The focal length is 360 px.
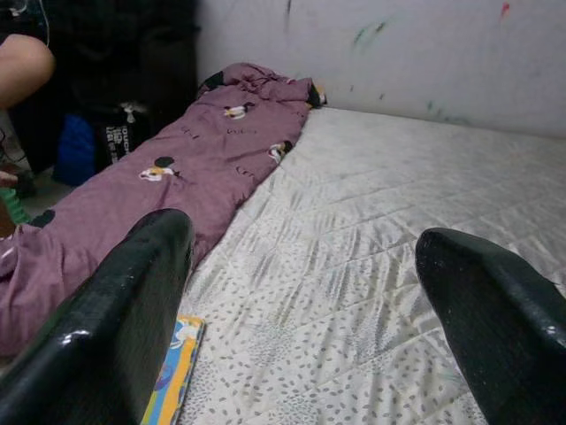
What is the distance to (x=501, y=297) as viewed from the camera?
0.07 metres

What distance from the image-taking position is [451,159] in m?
1.07

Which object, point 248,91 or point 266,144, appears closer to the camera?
point 266,144

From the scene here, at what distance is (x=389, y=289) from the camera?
2.051 feet

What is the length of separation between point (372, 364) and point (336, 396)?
7.3 centimetres

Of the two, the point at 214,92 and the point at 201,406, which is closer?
the point at 201,406

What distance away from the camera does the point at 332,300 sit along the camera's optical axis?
60.2 centimetres

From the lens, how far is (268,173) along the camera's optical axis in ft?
3.13

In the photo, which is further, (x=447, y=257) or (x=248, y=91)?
(x=248, y=91)

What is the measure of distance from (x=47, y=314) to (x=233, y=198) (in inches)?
16.54

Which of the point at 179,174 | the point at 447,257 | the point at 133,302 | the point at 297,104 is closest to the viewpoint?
the point at 133,302

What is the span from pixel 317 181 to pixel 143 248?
86.7cm

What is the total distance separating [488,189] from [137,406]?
3.411 feet

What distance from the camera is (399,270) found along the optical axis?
2.188 feet

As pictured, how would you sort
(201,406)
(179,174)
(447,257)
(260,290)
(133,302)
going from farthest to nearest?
1. (179,174)
2. (260,290)
3. (201,406)
4. (447,257)
5. (133,302)

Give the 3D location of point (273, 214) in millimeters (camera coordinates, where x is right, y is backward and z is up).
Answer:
(-22, -804, -2)

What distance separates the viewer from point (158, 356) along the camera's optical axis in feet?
0.27

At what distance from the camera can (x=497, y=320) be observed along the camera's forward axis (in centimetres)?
6.8

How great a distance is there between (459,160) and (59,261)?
104.0 cm

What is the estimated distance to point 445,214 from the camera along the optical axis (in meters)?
0.83

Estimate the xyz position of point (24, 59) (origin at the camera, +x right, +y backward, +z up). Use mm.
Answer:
(-702, -980, 419)

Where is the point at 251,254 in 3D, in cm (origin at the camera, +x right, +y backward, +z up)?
(-6.1, -69.1, -7.8)

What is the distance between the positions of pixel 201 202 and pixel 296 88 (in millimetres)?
744
